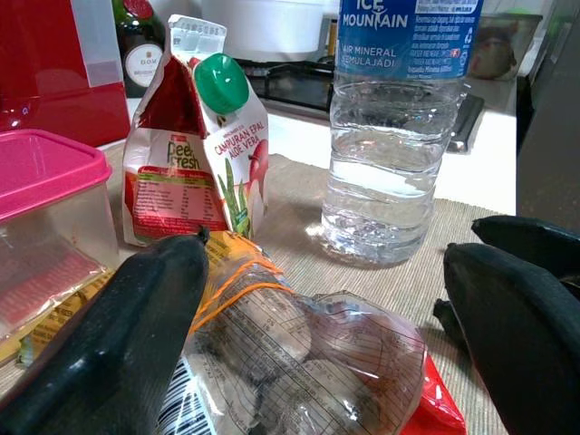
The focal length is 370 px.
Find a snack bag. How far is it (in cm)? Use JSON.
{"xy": [196, 156], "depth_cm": 17.7}
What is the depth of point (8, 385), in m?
0.127
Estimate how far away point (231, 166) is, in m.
0.187
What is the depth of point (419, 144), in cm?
17.0
